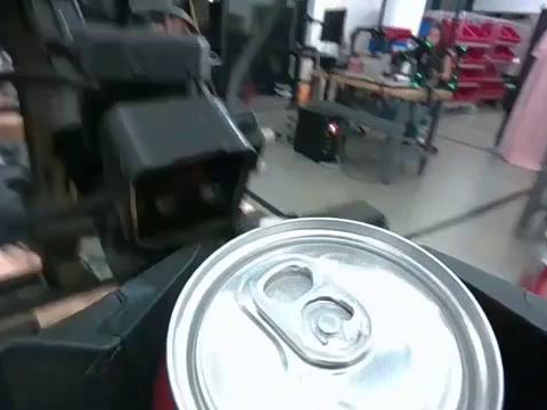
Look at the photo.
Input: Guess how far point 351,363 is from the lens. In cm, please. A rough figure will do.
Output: Maybe 6 cm.
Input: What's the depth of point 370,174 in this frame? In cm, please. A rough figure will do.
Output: The depth is 340 cm.
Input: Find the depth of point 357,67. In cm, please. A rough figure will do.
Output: 337 cm from the camera.
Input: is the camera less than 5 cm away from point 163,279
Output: no
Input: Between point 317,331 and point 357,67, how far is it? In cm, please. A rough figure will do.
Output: Somewhere around 363 cm.
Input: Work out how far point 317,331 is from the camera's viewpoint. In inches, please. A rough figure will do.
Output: I'd say 3 in.
